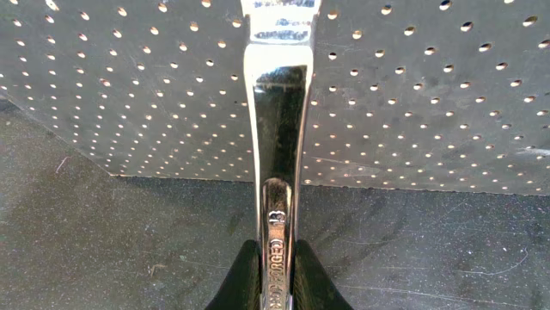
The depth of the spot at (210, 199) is 323 millimeters.
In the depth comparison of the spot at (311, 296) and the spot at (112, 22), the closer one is the spot at (311, 296).
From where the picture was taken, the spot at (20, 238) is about 348 millimeters away.
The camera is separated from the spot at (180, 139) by 266 millimeters.
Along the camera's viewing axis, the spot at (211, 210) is 316 millimeters out.
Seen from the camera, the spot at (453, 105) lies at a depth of 179 millimeters.
